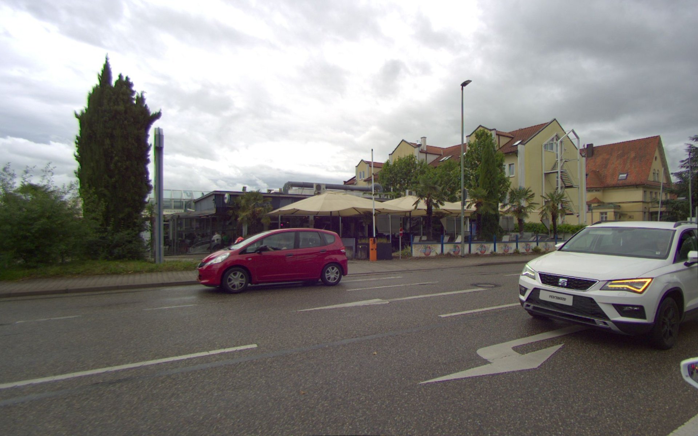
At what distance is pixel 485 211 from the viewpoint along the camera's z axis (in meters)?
22.2

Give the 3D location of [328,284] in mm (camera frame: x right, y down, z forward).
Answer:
(-618, 1616, 9426)

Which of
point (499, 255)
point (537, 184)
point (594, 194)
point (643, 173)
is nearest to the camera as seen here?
point (499, 255)

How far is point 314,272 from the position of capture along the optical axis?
9.29 meters

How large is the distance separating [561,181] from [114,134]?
46.9 m

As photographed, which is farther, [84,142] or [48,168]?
[84,142]

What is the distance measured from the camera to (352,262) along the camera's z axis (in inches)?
388

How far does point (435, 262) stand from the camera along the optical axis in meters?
15.4

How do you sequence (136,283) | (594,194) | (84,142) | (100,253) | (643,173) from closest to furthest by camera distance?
1. (136,283)
2. (100,253)
3. (84,142)
4. (643,173)
5. (594,194)

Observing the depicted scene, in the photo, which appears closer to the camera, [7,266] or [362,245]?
[7,266]

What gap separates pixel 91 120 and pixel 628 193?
228 feet

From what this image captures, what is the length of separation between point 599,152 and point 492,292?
234ft

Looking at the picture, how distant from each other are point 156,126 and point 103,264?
4946 millimetres

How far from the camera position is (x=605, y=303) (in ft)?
14.8

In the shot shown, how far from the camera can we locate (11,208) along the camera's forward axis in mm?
9369

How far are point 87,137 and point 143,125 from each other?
193cm

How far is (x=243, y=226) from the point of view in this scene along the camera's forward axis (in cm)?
2435

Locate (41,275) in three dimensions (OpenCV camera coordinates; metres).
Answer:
(-8.43, 1.44, 9.74)

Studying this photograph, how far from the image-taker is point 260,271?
866 cm

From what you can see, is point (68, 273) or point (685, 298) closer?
point (685, 298)

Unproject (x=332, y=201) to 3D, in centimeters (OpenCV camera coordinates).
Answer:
(-103, -99, 1911)

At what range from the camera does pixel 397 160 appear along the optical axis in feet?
157

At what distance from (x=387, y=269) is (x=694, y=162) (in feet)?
199
